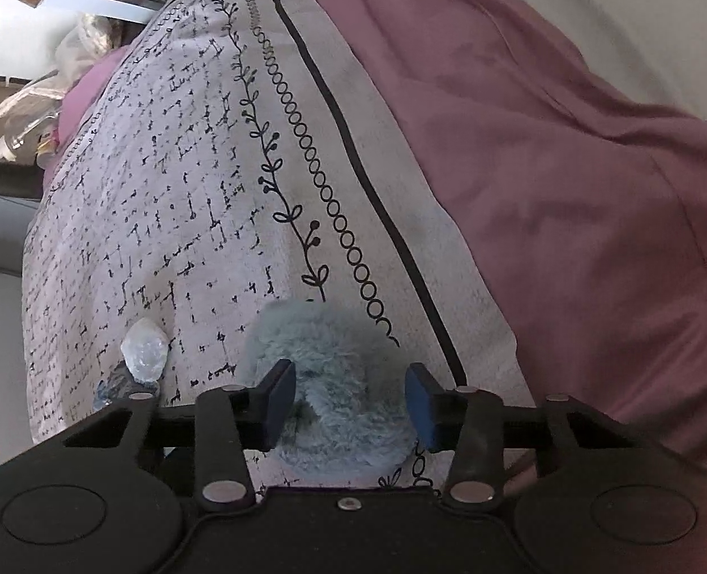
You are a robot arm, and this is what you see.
(1) Work out how far the mauve sheet at (564,150) is from the camera's viewpoint.
Solution: 14.3cm
(2) which of the surface at (165,166) and the surface at (464,29) does the camera see from farther away
Solution: the surface at (165,166)
(3) Say how much deeper the surface at (18,306) sits than the surface at (504,359).
Solution: 119.9cm
